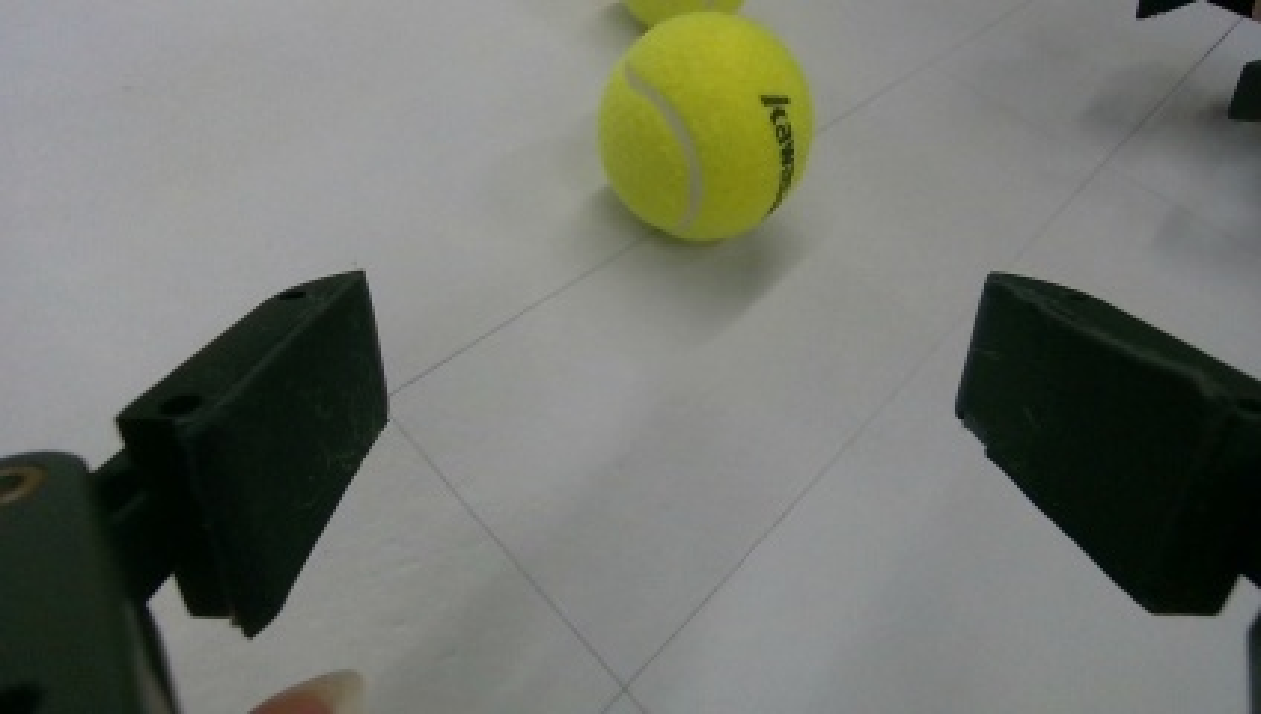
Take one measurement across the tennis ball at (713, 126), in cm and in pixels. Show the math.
Actual size ≈ 6.0 cm
Endpoints: (599, 126), (810, 126)
Apparent size = 810 - 599 = 211 px
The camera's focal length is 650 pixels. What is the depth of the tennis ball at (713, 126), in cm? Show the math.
Depth = focal length * actual size / apparent size = 650 * 6.0 / 211 = 18.5 cm
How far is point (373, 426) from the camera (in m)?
0.091
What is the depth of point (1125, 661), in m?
0.156
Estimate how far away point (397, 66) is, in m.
0.253
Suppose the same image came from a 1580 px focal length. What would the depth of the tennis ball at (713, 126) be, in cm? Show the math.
Depth = focal length * actual size / apparent size = 1580 * 6.0 / 211 = 44.9 cm
